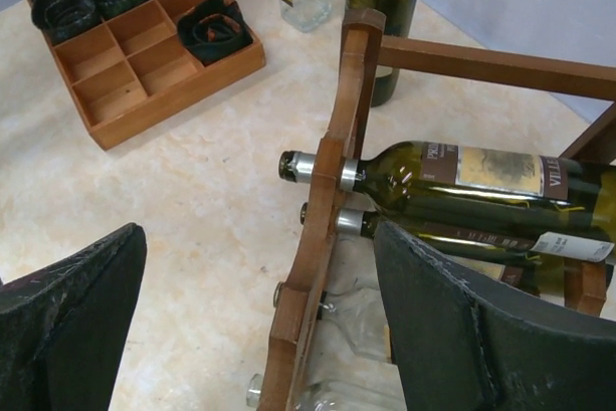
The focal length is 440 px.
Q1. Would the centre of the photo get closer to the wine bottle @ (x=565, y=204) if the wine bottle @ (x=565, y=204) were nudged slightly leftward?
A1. yes

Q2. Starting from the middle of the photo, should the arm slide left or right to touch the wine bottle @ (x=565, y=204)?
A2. right

